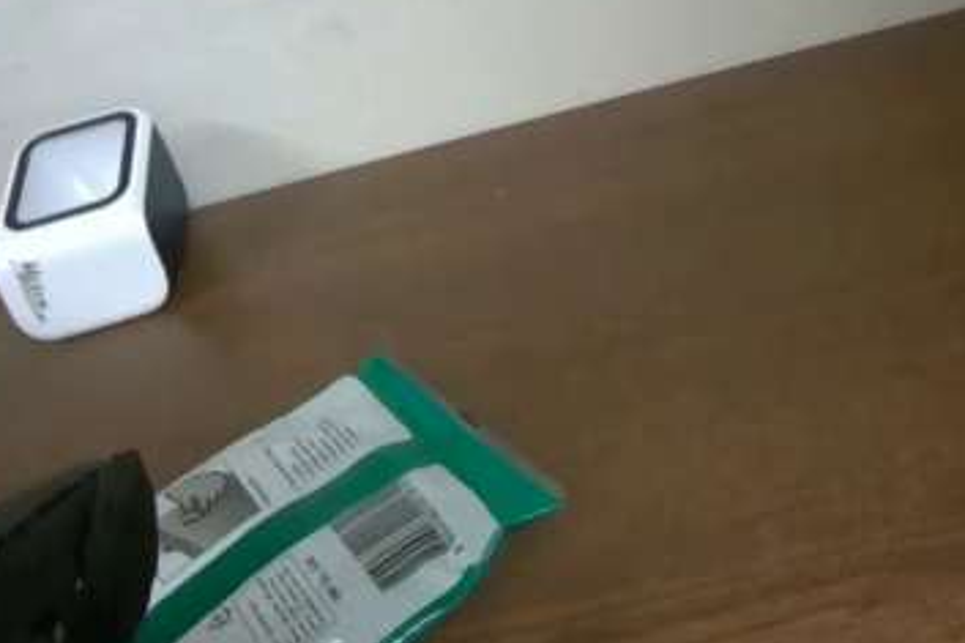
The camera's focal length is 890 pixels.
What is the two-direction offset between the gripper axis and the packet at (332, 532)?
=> 8.4cm left and 16.7cm down.
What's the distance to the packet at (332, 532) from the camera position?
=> 31.1cm.
